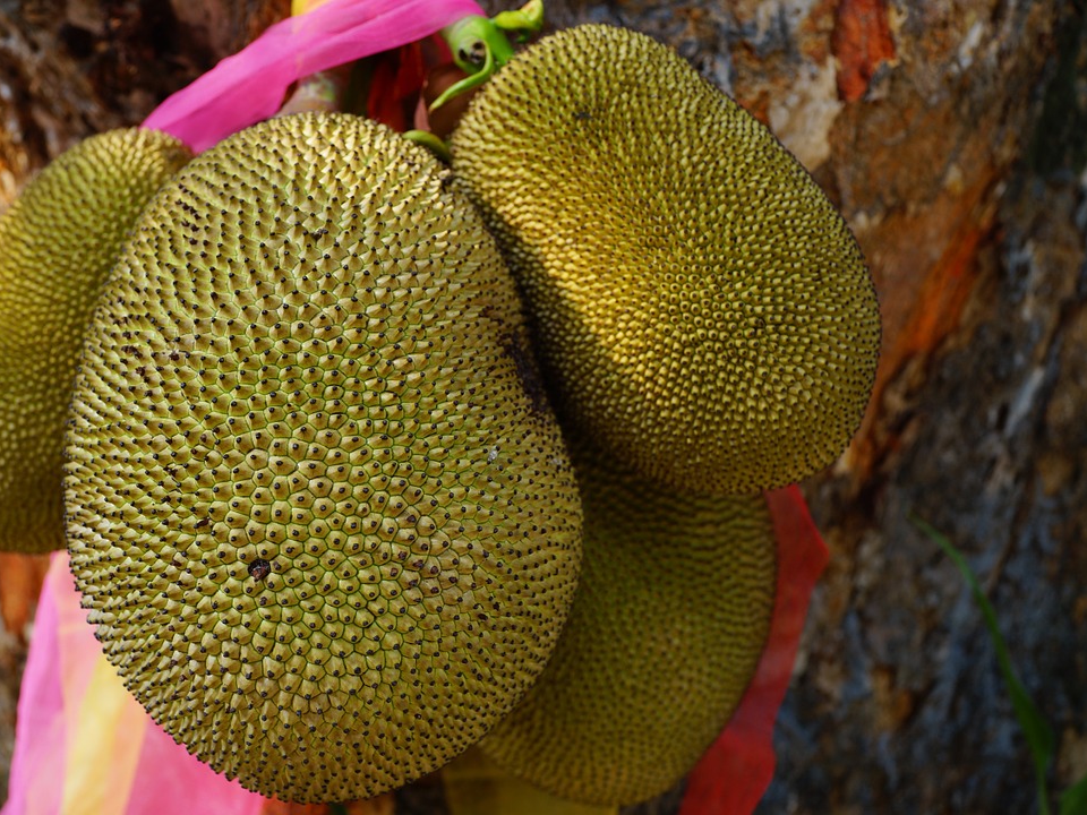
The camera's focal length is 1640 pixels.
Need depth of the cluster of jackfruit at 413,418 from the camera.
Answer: Around 83.1 centimetres
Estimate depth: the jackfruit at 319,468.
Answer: Around 81.2 centimetres
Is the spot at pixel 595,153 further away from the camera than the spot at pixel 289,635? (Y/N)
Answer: Y
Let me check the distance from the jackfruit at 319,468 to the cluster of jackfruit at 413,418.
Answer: Around 5.6 centimetres
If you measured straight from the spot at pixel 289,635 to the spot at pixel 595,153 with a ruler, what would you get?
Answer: Around 33.6 centimetres
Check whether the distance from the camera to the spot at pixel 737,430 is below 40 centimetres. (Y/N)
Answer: N
